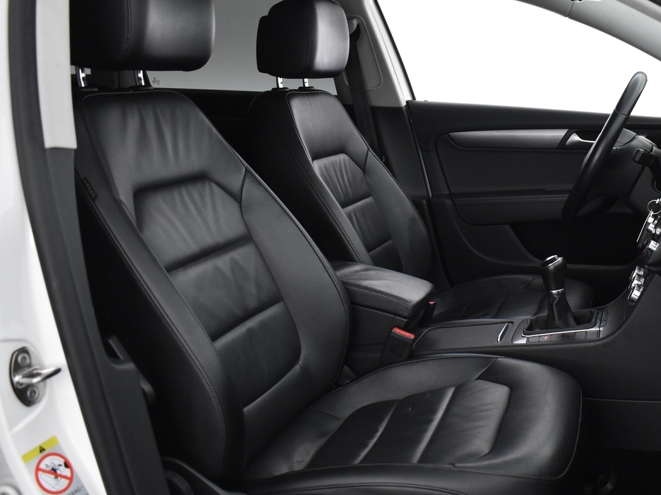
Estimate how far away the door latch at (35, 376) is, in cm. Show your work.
Endpoints: (57, 366), (27, 406)
Physical size ≈ 6.1 cm
Apparent size = √((57 − 27)² + (406 − 366)²) = 50 px
Focal length ≈ 760 px
Distance = focal length × physical size / apparent size = 760 × 6.1 / 50 = 92.7 cm
